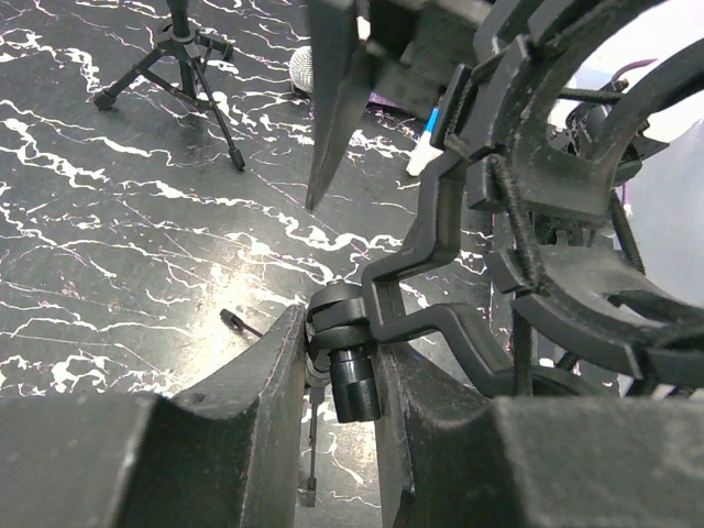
> Point (x=314, y=90) is how far from the camera in cm?
20.6 cm
> Point (x=541, y=139) is how far from the camera in cm?
8.8 cm
> Point (x=587, y=42) is how far from the camera in cm?
7.6 cm
> Point (x=321, y=510) is how far from the camera in cm?
36.2 cm
> Point (x=95, y=237) is how far from the camera in cm?
40.3 cm
> Point (x=447, y=250) is how far from the camera in cm?
10.1 cm
> What's the z-distance of point (x=515, y=53) from the camera in cm?
7.9 cm
